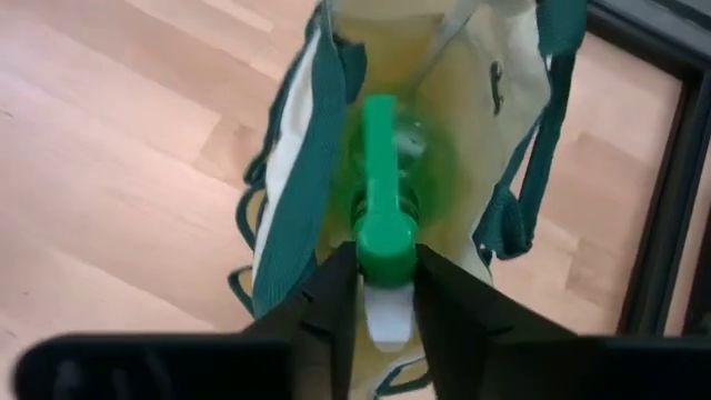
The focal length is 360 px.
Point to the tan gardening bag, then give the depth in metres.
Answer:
(291, 190), 0.119 metres

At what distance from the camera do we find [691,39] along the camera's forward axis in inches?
13.45

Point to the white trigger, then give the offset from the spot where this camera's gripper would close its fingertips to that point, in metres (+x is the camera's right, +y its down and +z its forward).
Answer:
(388, 322), offset (-0.001, 0.016, -0.010)

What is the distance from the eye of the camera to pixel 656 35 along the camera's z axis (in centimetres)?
34.0

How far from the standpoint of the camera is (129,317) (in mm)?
245

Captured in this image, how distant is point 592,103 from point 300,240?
1.105 ft

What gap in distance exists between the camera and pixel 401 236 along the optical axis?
9.5 cm

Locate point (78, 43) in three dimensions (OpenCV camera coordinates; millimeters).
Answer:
(-215, -121, 279)

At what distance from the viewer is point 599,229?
306 millimetres

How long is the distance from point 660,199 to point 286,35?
1.172ft

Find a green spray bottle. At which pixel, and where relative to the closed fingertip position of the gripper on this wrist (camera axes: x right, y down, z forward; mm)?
(413, 167), offset (13, -31, 31)

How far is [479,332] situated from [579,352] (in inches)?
0.94

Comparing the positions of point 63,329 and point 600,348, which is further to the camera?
point 63,329

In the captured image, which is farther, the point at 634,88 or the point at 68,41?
the point at 634,88

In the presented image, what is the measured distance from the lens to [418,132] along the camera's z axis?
14.2cm

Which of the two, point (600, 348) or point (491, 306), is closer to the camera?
point (600, 348)

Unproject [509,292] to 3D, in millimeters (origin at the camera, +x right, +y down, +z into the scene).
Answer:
(124, 75, 285)

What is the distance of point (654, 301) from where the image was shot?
28.6 cm

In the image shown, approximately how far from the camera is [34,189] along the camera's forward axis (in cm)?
25.4

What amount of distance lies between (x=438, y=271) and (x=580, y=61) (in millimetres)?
353
